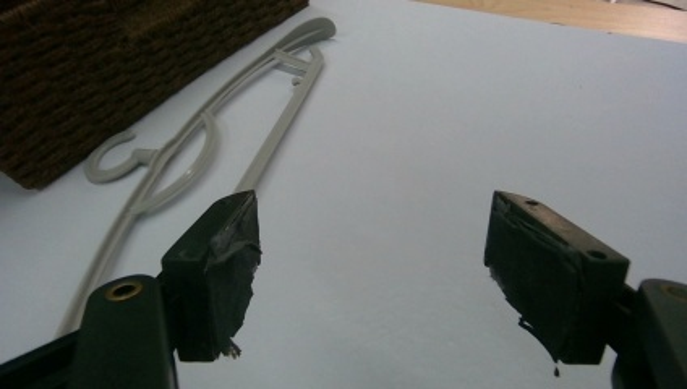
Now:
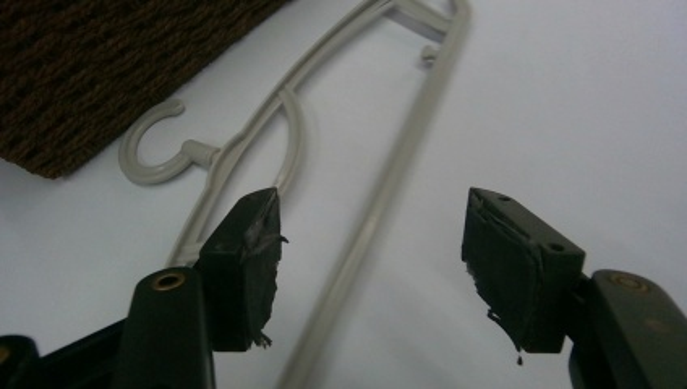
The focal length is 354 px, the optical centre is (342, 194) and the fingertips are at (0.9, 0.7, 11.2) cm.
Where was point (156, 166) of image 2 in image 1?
[112, 168]
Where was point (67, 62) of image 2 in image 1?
[52, 99]
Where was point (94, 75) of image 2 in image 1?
[70, 110]
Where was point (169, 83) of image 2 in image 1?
[124, 120]
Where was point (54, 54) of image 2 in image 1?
[44, 94]
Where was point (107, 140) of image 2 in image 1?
[76, 159]
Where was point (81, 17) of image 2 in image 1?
[66, 71]
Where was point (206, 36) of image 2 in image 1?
[151, 87]
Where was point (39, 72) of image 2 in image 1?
[33, 105]
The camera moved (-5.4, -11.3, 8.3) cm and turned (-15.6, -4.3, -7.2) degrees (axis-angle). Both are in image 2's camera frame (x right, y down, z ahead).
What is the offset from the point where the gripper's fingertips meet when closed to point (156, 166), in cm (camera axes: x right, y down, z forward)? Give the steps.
Match in image 1: (112, 168)
Lens distortion: small
With the camera's turn undone = (112, 168) rotated by (15.6, 4.3, 7.2) degrees = (145, 42)
Parallax in y = 42 - 166 = -124 px
Pixels from centre = 42 - 194 = -152 px
Depth = (focal length * move down - pixels from centre * move ahead) / parallax = (354 * (-11.3) - (-152) * 8.3) / (-124) = (-4000.2 - (-1261.6)) / (-124) = -2738.6 / (-124) = 22.1 cm
Right of the camera = (x - centre x) * depth / focal length = (156 - 342) * 22.1 / 354 = -11.6 cm
Down from the camera = (y - centre y) * depth / focal length = (166 - 194) * 22.1 / 354 = -1.7 cm
From the fingertips = (right, down, depth) - fingertips = (-11.6, -1.7, 22.1) - (0.9, 0.7, 11.2) = (-12.5, -2.4, 10.9) cm
If I closed now, would that point be between the fingertips? no
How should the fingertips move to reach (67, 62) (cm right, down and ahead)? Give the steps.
Match in image 1: (52, 99)
Lens distortion: small
With the camera's turn undone = (52, 99) rotated by (15.6, 4.3, 7.2) degrees = (81, -45)
Parallax in y = -45 - 62 = -107 px
Pixels from centre = -45 - 194 = -239 px
Depth = (focal length * move down - pixels from centre * move ahead) / parallax = (354 * (-11.3) - (-239) * 8.3) / (-107) = (-4000.2 - (-1983.7)) / (-107) = -2016.5 / (-107) = 18.8 cm
Right of the camera ≈ -14.8 cm
Down from the camera ≈ -7.1 cm
From the fingertips = (right, down, depth) - fingertips = (-14.8, -7.1, 18.8) - (0.9, 0.7, 11.2) = (-15.7, -7.8, 7.6) cm
If I closed now, would that point be between the fingertips? no
